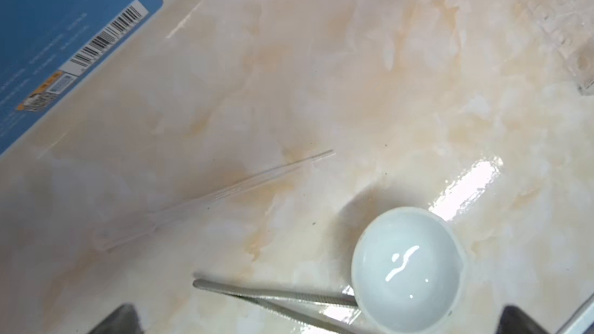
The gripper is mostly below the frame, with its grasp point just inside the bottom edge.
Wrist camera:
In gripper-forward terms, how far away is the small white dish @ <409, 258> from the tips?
~97 mm
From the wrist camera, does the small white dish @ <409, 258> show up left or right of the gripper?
right
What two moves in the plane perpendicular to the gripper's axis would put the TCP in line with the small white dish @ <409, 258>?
right by 58 mm and down by 79 mm
